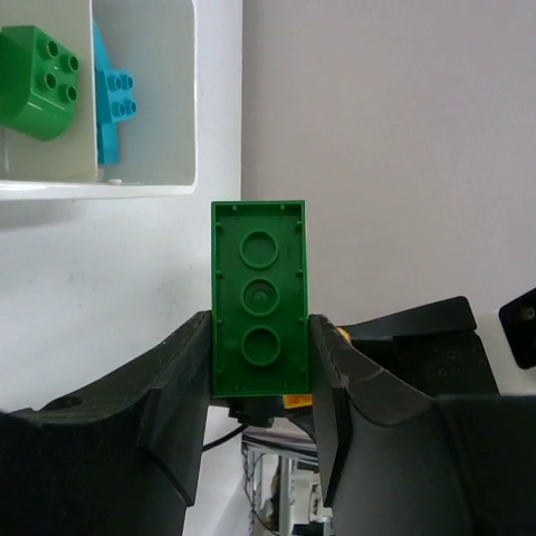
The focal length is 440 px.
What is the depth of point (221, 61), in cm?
62.5
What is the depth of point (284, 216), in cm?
15.1
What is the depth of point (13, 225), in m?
0.278
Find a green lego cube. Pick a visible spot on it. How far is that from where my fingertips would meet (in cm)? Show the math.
Where the fingertips would meet: pixel (267, 321), depth ~ 14.9 cm
Green lego cube: pixel (38, 94), depth ~ 21.2 cm
Forward = object depth - fingertip depth = 21.2 - 14.9 = 6.3 cm
Right of the fingertips ~ -11.5 cm
Down from the fingertips ~ -10.5 cm
Distance = sqrt(forward**2 + right**2 + down**2) = sqrt(6.3**2 + (-11.5)**2 + (-10.5)**2) = 16.8 cm
